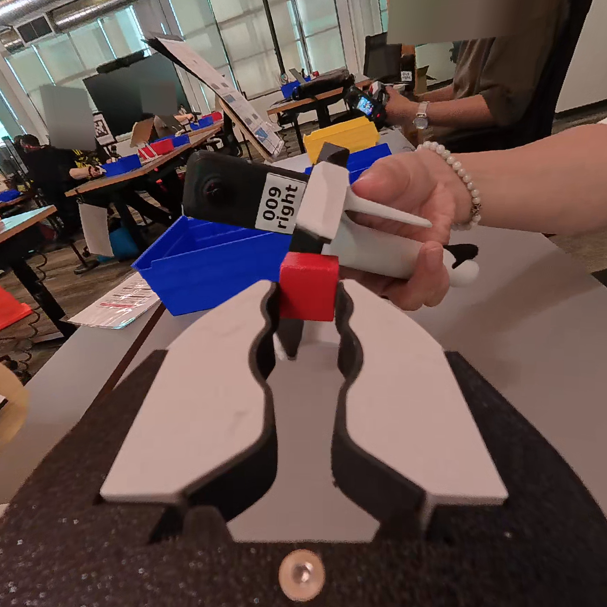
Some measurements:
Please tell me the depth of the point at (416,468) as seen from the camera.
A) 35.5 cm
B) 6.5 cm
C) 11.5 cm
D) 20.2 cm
B)

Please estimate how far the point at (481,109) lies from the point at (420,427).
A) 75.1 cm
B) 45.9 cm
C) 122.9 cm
C)

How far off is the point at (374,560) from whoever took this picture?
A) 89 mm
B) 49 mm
B)

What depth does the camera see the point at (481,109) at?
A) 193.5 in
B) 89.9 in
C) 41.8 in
C)

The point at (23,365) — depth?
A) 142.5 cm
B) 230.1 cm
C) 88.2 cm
B)

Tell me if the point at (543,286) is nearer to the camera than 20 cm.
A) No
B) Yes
A)

